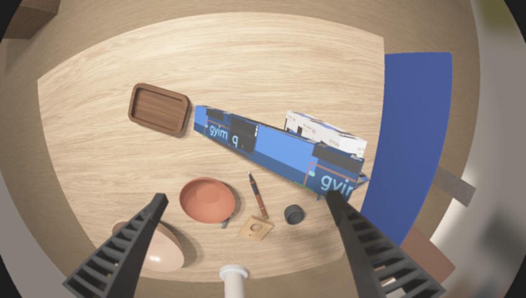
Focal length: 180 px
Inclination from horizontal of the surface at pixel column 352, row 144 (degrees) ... 0
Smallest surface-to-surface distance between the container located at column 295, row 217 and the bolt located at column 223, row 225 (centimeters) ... 12
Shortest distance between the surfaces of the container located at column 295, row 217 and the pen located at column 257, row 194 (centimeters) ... 4
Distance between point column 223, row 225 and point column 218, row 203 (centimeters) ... 7
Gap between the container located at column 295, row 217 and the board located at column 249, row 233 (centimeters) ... 3
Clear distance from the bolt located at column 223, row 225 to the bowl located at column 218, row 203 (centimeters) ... 2
